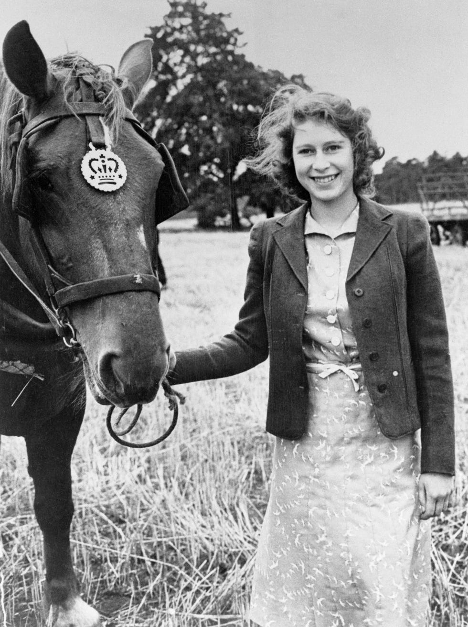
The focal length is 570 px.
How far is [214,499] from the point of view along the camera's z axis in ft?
8.51

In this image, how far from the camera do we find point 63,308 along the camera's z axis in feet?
4.66

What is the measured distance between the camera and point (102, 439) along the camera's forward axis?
2.97 meters

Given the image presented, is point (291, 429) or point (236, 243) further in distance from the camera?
point (236, 243)

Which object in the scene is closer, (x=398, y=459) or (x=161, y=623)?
(x=398, y=459)

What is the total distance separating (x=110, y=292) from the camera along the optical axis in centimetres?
128

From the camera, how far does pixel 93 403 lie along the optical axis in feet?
9.77

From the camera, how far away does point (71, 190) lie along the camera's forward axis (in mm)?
1318

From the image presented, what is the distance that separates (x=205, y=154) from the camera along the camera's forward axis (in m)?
2.47

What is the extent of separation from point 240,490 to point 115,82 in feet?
6.35

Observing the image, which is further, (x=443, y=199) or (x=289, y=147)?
(x=443, y=199)

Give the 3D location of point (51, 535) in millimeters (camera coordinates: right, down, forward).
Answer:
(-724, 881, 2260)

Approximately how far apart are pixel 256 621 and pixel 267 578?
0.14 m

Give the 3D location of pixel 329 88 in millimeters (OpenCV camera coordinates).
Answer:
(424, -1001, 2533)

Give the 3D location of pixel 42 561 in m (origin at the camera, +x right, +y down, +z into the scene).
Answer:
(-0.82, 1.06, 2.44)

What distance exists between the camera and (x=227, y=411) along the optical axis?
300cm

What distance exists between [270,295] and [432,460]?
646 mm

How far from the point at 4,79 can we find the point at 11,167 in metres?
0.33

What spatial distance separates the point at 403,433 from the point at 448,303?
1692 mm

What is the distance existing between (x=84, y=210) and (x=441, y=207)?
6.82 ft

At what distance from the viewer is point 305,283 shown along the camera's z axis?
63.3 inches

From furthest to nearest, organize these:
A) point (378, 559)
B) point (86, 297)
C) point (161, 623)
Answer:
point (161, 623), point (378, 559), point (86, 297)

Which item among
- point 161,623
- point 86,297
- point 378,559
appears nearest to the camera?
point 86,297
